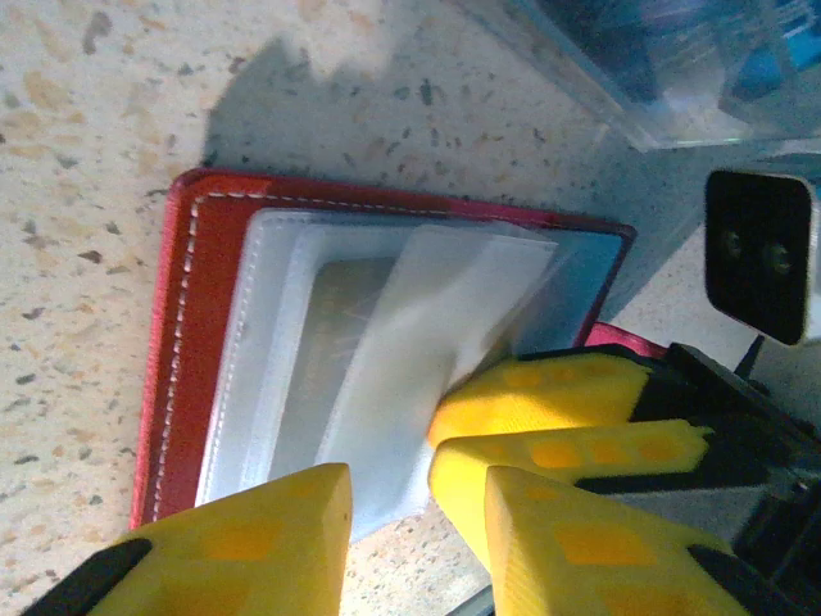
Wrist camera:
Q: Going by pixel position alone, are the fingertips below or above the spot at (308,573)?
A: above
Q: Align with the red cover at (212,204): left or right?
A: left
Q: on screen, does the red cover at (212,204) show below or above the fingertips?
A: above
